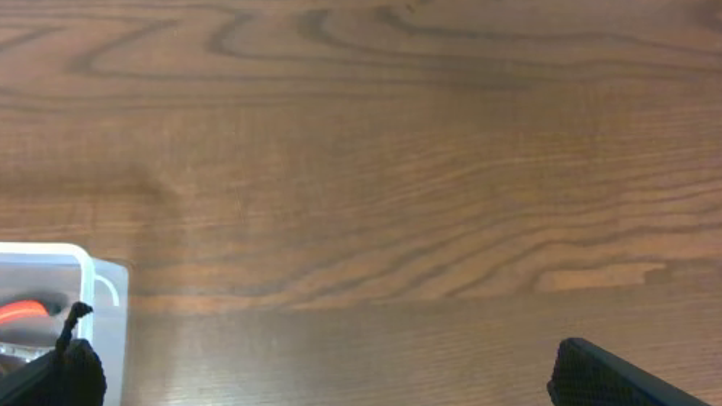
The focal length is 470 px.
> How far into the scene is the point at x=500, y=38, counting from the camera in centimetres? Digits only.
47.7
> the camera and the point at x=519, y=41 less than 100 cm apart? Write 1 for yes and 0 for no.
1
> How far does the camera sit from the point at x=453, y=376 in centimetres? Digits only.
41.3
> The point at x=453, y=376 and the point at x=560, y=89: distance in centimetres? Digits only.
29.0
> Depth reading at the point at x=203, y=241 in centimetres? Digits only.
41.8
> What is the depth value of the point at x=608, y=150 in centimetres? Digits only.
46.3
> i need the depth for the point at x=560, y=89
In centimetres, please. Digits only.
47.1
